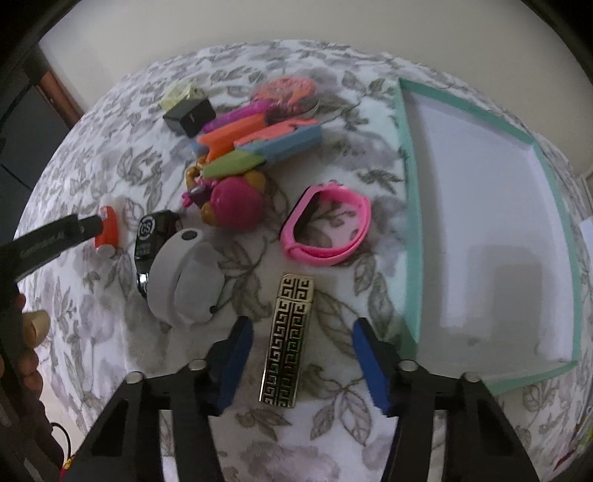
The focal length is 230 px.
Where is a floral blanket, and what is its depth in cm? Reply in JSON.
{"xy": [122, 151], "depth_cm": 21.1}
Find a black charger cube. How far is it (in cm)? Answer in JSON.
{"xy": [190, 114], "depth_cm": 18.0}
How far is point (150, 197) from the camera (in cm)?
17.9
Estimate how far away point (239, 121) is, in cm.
15.5
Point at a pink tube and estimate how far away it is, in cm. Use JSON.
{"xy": [262, 106], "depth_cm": 15.9}
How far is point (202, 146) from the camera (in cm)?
14.8
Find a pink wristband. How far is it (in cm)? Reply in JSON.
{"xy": [332, 191], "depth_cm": 15.2}
